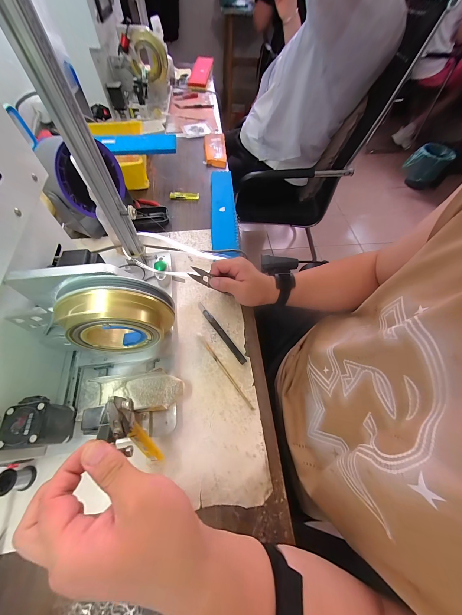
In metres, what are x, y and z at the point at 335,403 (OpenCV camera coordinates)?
(0.145, 0.134, 0.305)

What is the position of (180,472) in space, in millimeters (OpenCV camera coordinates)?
(-70, 228, 301)

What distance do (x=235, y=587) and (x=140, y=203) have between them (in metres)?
0.675

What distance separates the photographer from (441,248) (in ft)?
0.734

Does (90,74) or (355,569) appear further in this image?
(90,74)

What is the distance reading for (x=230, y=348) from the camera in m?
0.394

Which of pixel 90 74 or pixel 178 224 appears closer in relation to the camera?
pixel 178 224

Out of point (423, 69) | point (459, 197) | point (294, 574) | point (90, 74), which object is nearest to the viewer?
point (294, 574)

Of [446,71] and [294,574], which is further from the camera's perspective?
[446,71]

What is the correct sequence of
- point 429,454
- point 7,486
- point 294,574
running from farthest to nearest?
point 7,486 → point 294,574 → point 429,454

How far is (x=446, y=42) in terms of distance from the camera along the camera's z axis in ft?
4.680

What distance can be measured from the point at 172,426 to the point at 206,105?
104.2cm

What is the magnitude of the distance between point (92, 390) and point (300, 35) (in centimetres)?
99.2

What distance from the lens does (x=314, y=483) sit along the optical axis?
1.021 feet

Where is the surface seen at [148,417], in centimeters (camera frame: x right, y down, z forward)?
(-11.7, 15.6, 31.0)

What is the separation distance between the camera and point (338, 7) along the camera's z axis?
1.426 ft

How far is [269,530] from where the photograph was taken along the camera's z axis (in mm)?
280

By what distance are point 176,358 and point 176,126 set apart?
79.2cm

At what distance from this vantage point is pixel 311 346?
1.326 feet

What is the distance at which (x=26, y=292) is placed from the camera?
221 mm

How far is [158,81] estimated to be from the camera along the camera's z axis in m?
0.687

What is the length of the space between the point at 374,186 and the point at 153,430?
6.803 feet

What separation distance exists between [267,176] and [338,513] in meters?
0.894
